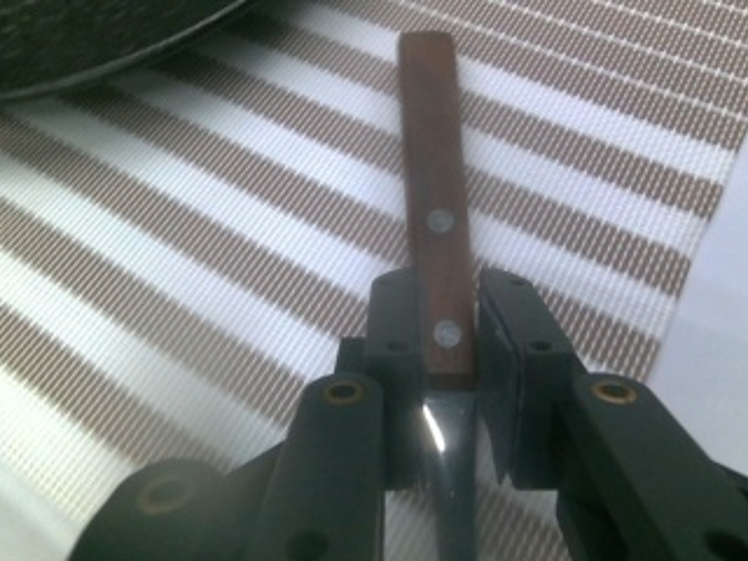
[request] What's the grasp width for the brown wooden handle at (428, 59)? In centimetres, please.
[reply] 1.2 cm
